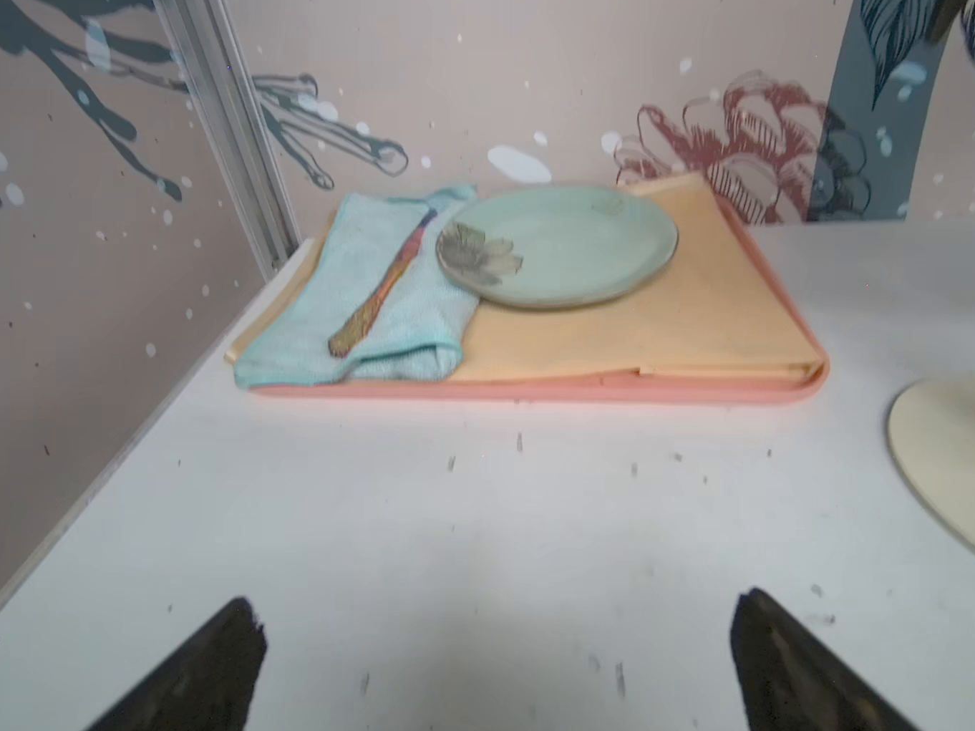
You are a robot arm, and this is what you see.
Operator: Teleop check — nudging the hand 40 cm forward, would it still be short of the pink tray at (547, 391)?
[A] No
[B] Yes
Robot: A
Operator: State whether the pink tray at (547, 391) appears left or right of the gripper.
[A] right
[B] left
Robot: A
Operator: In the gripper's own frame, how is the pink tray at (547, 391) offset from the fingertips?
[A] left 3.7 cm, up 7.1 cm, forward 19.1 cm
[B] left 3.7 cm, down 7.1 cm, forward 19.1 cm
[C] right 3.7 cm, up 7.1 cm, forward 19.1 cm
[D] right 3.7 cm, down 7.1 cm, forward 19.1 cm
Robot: D
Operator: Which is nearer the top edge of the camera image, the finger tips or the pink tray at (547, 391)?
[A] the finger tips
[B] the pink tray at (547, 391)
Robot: B
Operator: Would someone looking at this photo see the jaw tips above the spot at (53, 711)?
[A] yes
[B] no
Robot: A
